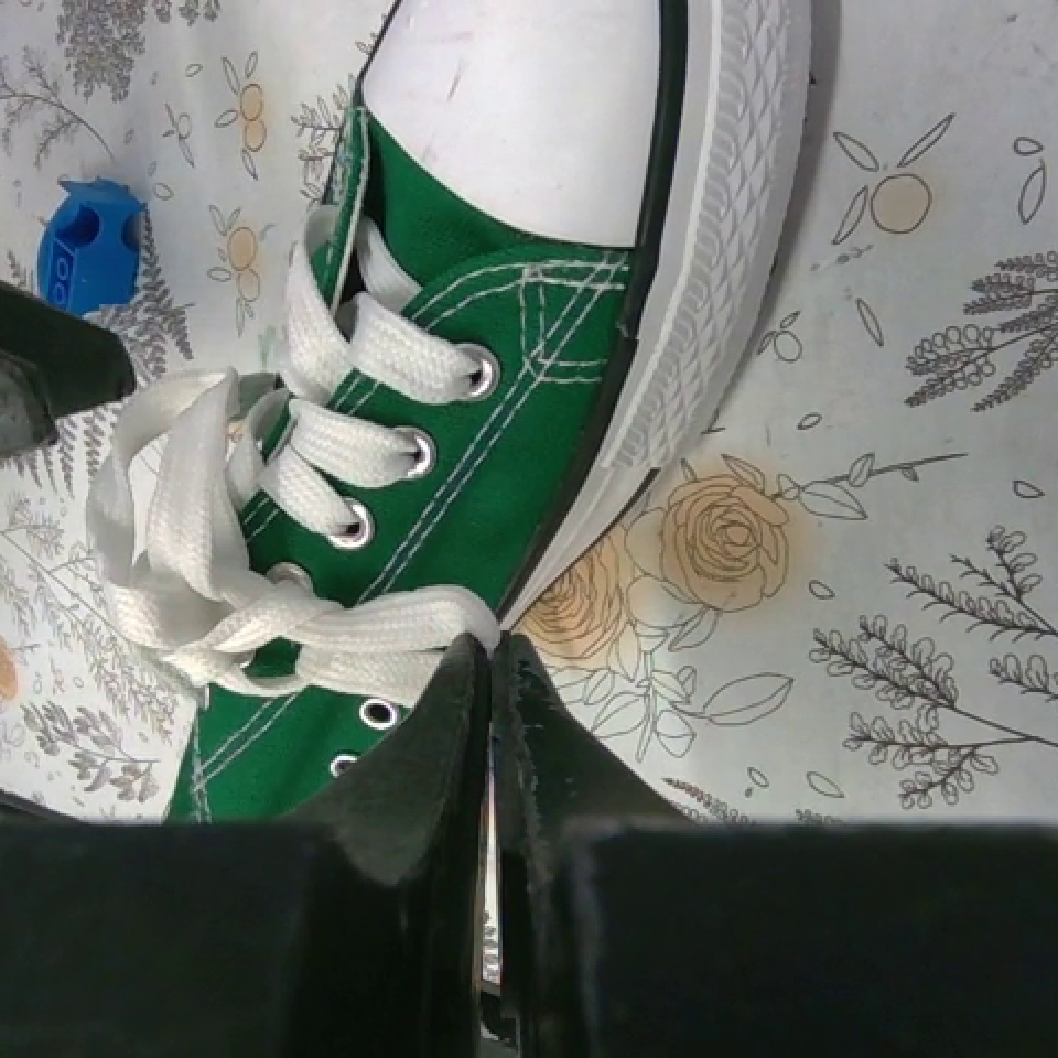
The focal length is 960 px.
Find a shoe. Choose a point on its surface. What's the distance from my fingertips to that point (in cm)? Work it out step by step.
Where the fingertips would meet: at (493, 657), depth ≈ 14.9 cm
Shoe: at (538, 252), depth ≈ 14.3 cm
Ahead = object depth − fingertip depth = 14.3 − 14.9 = -0.6 cm
Right of the fingertips ≈ 0.7 cm
Down from the fingertips ≈ -6.1 cm
Total distance = √(ahead² + right² + down²) = √((-0.6)² + 0.7² + (-6.1)²) = 6.2 cm
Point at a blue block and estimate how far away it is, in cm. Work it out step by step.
Location: (82, 263)
Edge pixels: (41, 242), (138, 253)
Size in pixels = √((138 − 41)² + (253 − 242)²) = 98 px
Physical size ≈ 2.8 cm
Depth = focal length × physical size / size in pixels = 960 × 2.8 / 98 = 27.4 cm
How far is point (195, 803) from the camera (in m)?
0.20
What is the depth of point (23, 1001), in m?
0.03
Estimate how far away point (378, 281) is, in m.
0.17
